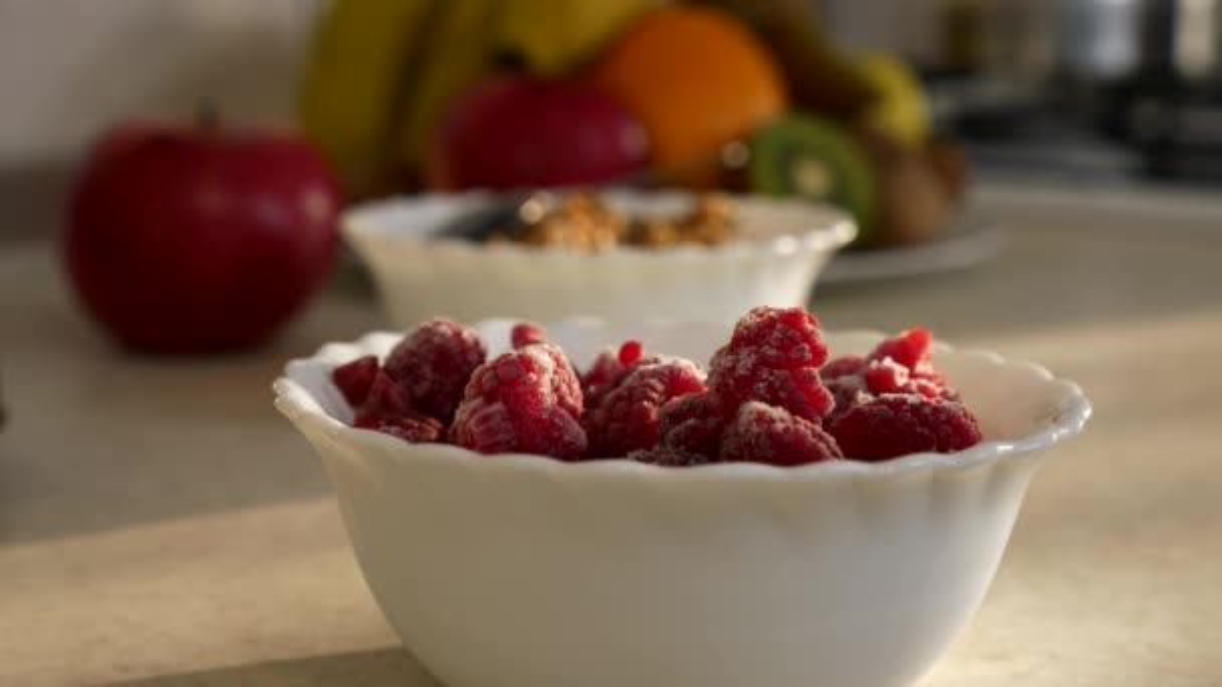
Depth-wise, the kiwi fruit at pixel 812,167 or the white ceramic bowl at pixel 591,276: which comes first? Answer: the white ceramic bowl
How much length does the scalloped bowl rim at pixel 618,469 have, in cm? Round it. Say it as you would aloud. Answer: thirteen centimetres
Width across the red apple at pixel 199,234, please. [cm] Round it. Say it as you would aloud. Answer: seven centimetres
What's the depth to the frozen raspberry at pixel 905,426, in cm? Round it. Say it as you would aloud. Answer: forty-five centimetres
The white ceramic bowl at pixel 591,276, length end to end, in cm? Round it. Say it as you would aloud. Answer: twelve centimetres
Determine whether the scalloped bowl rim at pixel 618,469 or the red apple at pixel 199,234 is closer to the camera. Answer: the scalloped bowl rim
